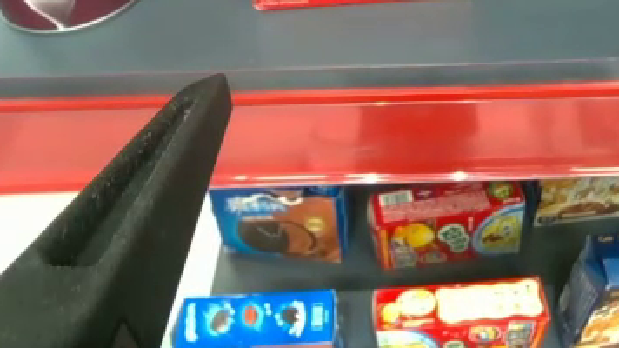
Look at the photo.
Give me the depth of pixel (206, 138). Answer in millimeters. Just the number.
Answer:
116
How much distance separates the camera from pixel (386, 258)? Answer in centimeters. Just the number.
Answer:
57.7
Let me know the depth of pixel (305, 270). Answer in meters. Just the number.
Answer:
0.614
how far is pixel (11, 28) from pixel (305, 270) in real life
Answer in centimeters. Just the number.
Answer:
40.5
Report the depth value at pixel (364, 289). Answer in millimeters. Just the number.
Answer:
589
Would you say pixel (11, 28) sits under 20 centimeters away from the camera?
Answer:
Nope
